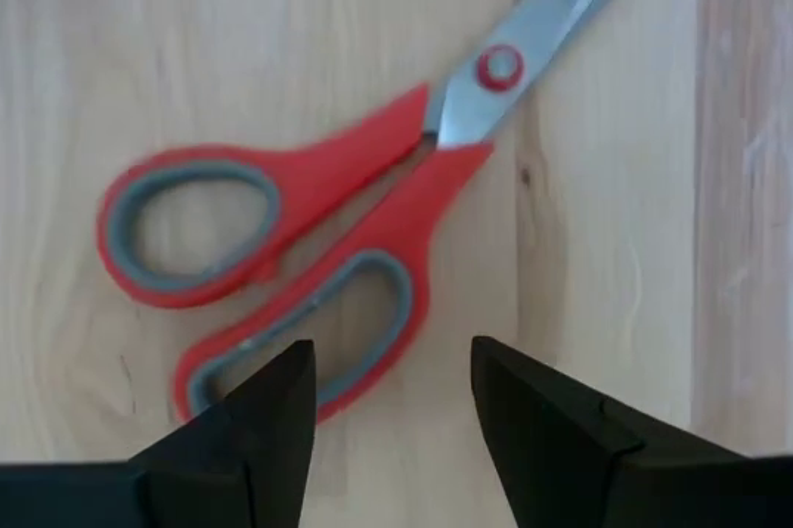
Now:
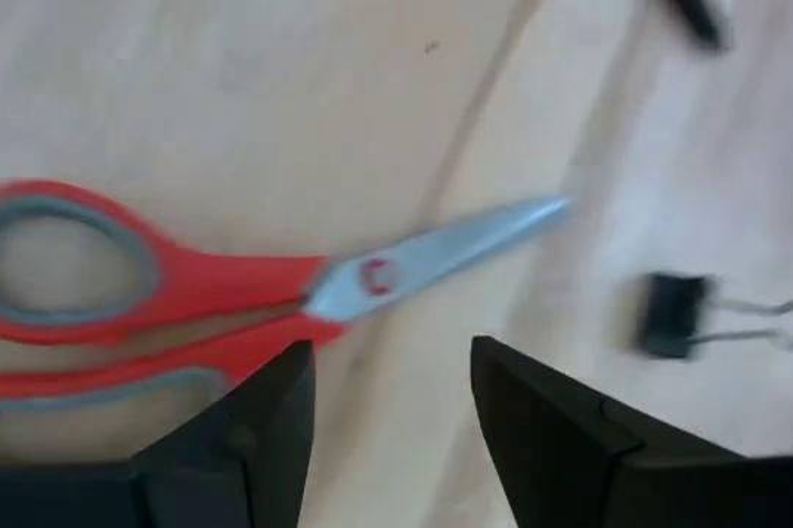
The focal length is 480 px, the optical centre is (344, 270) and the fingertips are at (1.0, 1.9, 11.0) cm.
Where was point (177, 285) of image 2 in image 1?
[297, 190]
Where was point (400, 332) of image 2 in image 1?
[557, 118]
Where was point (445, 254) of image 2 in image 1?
[562, 6]
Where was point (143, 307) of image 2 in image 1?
[275, 227]
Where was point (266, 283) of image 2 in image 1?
[383, 137]
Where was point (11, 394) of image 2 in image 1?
[222, 349]
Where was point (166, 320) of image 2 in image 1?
[306, 225]
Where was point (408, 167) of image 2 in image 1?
out of view
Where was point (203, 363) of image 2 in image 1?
[358, 250]
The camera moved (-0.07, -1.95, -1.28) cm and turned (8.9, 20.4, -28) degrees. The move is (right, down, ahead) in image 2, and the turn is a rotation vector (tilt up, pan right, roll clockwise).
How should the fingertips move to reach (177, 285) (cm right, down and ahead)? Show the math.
Same point in image 1: (297, 190)
Lens distortion: small
Corrected for the turn = (297, 190) rotated by (-8.9, -20.4, 28) degrees = (150, 203)
Disparity in y = 203 - 285 = -82 px
Pixels from centre = 203 - 270 = -67 px
Depth = (focal length * move down - pixels from centre * move ahead) / disparity = (480 * (-1.95) - (-67) * (-1.28)) / (-82) = (-936 - 85.76) / (-82) = -1021.76 / (-82) = 12.5 cm
Right of the camera = (x - centre x) * depth / focal length = (177 - 344) * 12.5 / 480 = -4.3 cm
Down from the camera = (y - centre y) * depth / focal length = (285 - 270) * 12.5 / 480 = 0.4 cm
Offset = (right, down, depth) - fingertips = (-4.3, 0.4, 12.5) - (1.0, 1.9, 11.0) = (-5.3, -1.5, 1.5) cm
If I closed now, would that point be between the fingertips? no
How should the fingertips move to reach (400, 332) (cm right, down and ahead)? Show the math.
Same point in image 1: (557, 118)
Lens distortion: small
Corrected for the turn = (557, 118) rotated by (-8.9, -20.4, 28) degrees = (400, 270)
Disparity in y = 270 - 332 = -62 px
Pixels from centre = 270 - 270 = 0 px
Depth = (focal length * move down - pixels from centre * move ahead) / disparity = (480 * (-1.95) - 0 * (-1.28)) / (-62) = (-936 - 0) / (-62) = -936 / (-62) = 15.1 cm
Right of the camera = (x - centre x) * depth / focal length = (400 - 344) * 15.1 / 480 = 1.8 cm
Down from the camera = (y - centre y) * depth / focal length = (332 - 270) * 15.1 / 480 = 2.0 cm
Offset = (right, down, depth) - fingertips = (1.8, 2.0, 15.1) - (1.0, 1.9, 11.0) = (0.8, 0.1, 4.1) cm
If I closed now, would that point be between the fingertips? no
